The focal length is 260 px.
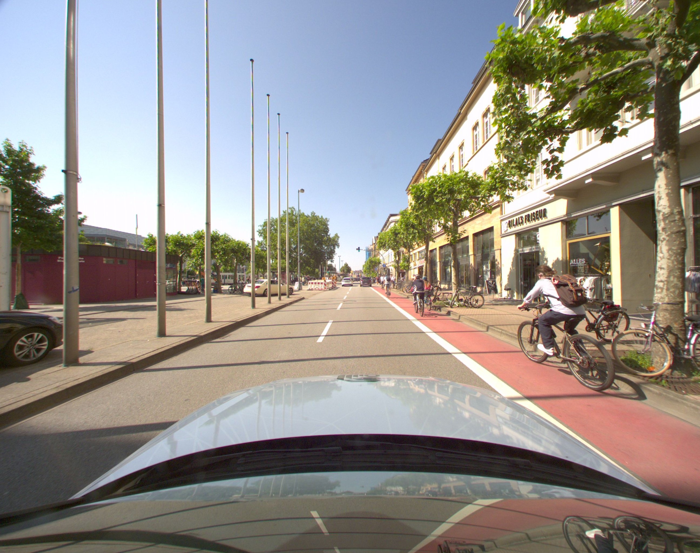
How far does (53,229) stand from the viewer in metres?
11.5

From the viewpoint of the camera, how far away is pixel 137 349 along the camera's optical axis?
523 cm

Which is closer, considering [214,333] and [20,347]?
[20,347]

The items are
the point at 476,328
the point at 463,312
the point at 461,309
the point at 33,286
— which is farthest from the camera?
the point at 33,286

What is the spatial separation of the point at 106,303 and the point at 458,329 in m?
17.9

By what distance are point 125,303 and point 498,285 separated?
72.4ft

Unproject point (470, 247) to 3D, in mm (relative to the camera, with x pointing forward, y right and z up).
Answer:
(21198, 9311, 2200)

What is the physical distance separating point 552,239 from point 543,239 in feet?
1.90

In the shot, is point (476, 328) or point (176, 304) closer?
point (476, 328)

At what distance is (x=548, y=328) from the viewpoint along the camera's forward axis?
4.03 metres

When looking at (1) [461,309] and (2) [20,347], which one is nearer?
(2) [20,347]

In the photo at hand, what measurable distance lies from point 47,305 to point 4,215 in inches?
187

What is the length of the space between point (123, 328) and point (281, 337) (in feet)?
15.8

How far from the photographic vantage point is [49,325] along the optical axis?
4833 mm

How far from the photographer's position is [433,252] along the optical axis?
31781mm

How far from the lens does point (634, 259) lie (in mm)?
9208

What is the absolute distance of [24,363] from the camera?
14.8 feet

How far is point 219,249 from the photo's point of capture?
2350 centimetres

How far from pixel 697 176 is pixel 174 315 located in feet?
56.3

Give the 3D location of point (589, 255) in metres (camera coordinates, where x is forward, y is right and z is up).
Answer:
(11.56, 10.34, 0.85)

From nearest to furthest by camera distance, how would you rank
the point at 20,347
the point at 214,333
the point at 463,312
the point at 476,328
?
the point at 20,347 → the point at 214,333 → the point at 476,328 → the point at 463,312

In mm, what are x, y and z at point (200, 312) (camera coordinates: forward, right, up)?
(11232, -6636, -1599)

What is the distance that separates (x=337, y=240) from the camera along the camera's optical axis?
63.0 metres
